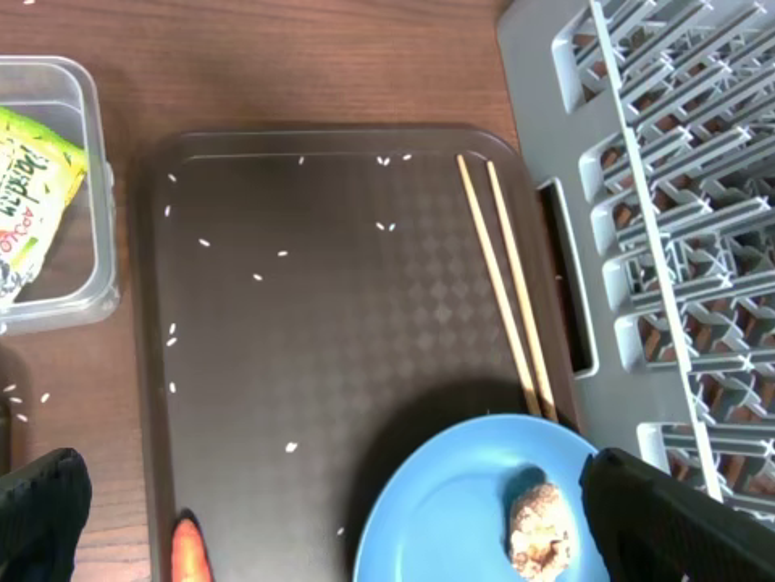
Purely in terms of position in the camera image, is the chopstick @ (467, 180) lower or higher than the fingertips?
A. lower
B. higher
B. higher
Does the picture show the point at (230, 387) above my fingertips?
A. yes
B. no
A. yes
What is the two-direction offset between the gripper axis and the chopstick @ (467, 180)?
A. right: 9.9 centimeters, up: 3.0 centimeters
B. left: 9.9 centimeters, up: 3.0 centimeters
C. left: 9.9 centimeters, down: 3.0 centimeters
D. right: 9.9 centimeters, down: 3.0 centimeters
D. right: 9.9 centimeters, down: 3.0 centimeters
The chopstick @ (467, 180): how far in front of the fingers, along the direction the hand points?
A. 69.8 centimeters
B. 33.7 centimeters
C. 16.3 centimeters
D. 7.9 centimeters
B. 33.7 centimeters
